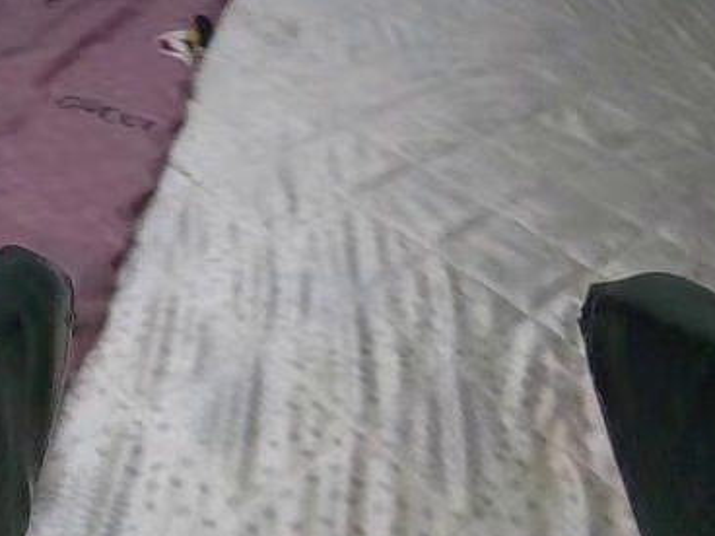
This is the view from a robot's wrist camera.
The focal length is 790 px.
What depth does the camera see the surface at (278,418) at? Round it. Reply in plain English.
Roughly 52 centimeters.
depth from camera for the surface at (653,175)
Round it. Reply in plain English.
Looks like 81 centimeters.
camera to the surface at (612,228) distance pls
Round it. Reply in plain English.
Estimated at 73 centimeters.
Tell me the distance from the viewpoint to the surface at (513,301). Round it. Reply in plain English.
Close to 63 centimeters.
